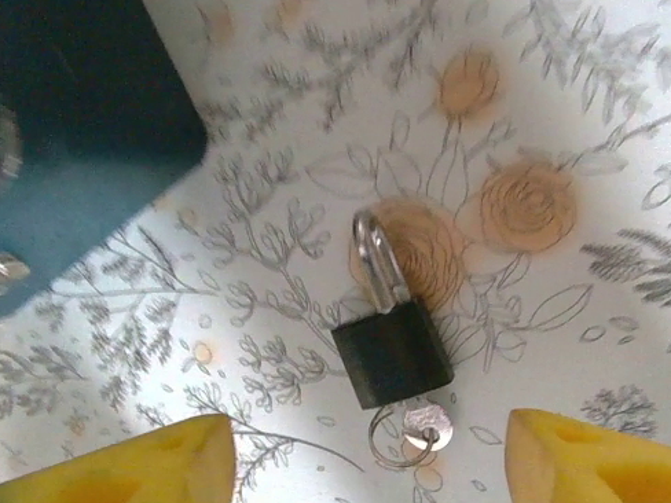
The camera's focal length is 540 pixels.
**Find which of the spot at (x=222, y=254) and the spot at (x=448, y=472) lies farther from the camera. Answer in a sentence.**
Between the spot at (x=222, y=254) and the spot at (x=448, y=472), the object deeper in the scene is the spot at (x=222, y=254).

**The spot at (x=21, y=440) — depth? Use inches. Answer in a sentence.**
The spot at (x=21, y=440) has a depth from the camera of 11.5 inches.

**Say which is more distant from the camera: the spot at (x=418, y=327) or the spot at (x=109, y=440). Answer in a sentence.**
Measured from the camera, the farther of the spot at (x=418, y=327) and the spot at (x=109, y=440) is the spot at (x=109, y=440).

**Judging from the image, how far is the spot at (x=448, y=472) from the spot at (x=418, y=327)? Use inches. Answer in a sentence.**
The spot at (x=448, y=472) and the spot at (x=418, y=327) sit about 2.1 inches from each other.

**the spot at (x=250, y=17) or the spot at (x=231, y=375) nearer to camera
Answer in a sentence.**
When the spot at (x=250, y=17) and the spot at (x=231, y=375) are compared by distance to the camera, the closer is the spot at (x=250, y=17).

